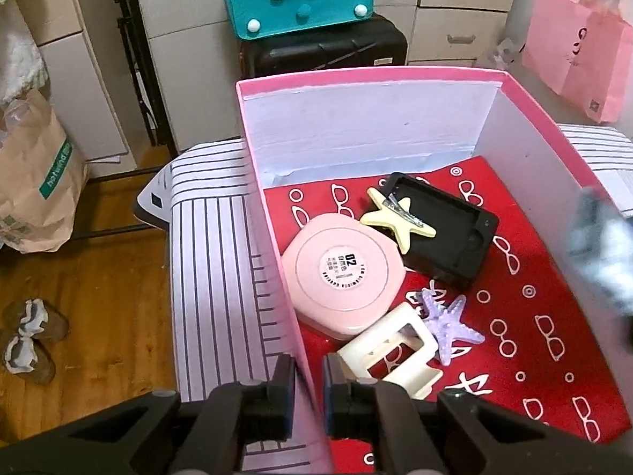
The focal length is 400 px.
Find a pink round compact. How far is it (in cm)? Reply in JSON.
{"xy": [343, 267], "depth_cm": 24.3}
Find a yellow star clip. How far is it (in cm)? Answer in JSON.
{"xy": [394, 216], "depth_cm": 26.3}
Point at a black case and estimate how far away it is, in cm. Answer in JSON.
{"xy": [369, 42], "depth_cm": 75.0}
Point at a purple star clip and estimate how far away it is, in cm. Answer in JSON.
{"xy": [444, 323], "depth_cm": 24.0}
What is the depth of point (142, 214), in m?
0.431
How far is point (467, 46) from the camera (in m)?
1.055
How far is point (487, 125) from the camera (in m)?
0.295
